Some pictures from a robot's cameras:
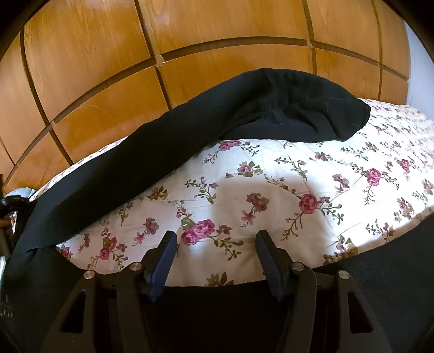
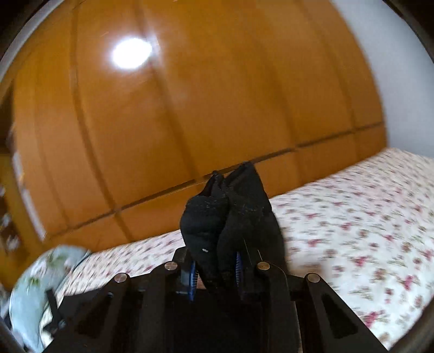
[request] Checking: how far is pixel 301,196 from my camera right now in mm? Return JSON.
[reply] {"answer_mm": 535}
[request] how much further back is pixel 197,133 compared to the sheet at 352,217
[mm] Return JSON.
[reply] {"answer_mm": 219}
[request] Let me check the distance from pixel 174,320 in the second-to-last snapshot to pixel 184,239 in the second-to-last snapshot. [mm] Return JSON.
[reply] {"answer_mm": 64}
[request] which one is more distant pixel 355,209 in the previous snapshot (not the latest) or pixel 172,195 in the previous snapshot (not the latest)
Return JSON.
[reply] {"answer": "pixel 172,195 in the previous snapshot (not the latest)"}
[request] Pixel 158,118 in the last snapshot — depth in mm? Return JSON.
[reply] {"answer_mm": 522}
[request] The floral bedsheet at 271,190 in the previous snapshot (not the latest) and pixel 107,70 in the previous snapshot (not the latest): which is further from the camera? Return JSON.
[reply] {"answer": "pixel 107,70 in the previous snapshot (not the latest)"}
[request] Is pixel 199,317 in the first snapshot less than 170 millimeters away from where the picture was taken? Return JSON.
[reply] {"answer": true}
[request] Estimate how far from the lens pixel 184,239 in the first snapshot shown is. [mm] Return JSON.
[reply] {"answer_mm": 126}
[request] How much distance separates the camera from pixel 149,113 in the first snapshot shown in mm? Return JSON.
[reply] {"answer_mm": 349}
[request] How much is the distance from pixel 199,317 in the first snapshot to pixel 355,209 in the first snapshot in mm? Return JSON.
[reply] {"answer_mm": 144}
